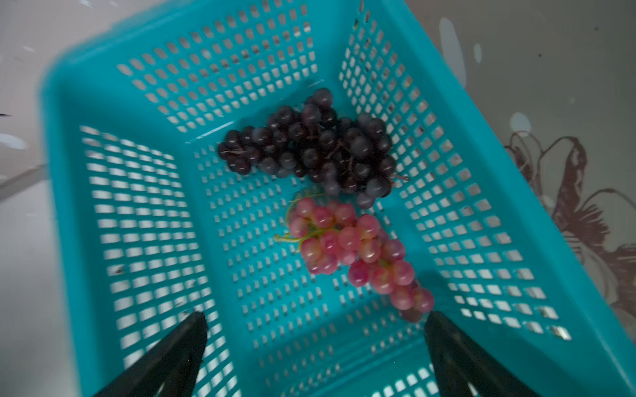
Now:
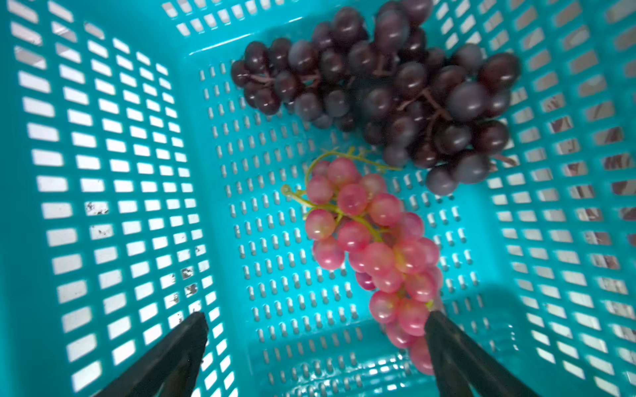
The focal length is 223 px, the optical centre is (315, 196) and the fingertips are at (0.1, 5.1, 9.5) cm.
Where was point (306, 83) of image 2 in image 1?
[267, 151]
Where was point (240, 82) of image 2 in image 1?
[224, 156]
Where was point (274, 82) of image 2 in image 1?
[245, 153]
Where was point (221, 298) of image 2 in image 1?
[221, 316]
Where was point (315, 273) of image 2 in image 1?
[292, 285]
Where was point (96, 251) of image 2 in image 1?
[111, 284]
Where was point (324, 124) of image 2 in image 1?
[284, 175]
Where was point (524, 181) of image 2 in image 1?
[415, 189]
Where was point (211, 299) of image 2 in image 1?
[213, 317]
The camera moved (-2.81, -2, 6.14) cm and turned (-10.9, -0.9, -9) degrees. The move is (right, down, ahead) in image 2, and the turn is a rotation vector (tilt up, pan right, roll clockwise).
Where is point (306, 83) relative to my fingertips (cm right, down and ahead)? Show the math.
Match in image 1: (267, 151)
Lens distortion: small
With the camera's turn undone = (267, 151) rotated by (10.9, 0.9, 9) degrees = (279, 98)
Parallax in x = 279 - 306 = -27 px
Pixels from centre = 279 - 315 = -36 px
Depth = (focal length * move right - pixels from centre * move ahead) / parallax = (223 * (-2.81) - (-36) * 6.14) / (-27) = (-626.63 - (-221.04)) / (-27) = -405.59 / (-27) = 15.0 cm
Right of the camera ~ -0.6 cm
Down from the camera ~ -7.1 cm
Offset = (right, down, depth) - fingertips = (-0.6, -7.1, 15.0) - (0.1, 5.1, 9.5) = (-0.7, -12.2, 5.5) cm
Is that point where the fingertips would close? no
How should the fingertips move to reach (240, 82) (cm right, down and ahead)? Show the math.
Match in image 1: (224, 156)
Lens distortion: small, but non-square pixels can throw off triangulation
Estimated depth ~ 16.2 cm
Right of the camera ~ -5.4 cm
Down from the camera ~ -7.7 cm
Offset = (right, down, depth) - fingertips = (-5.4, -7.7, 16.2) - (0.1, 5.1, 9.5) = (-5.5, -12.8, 6.7) cm
Is that point where the fingertips would close? no
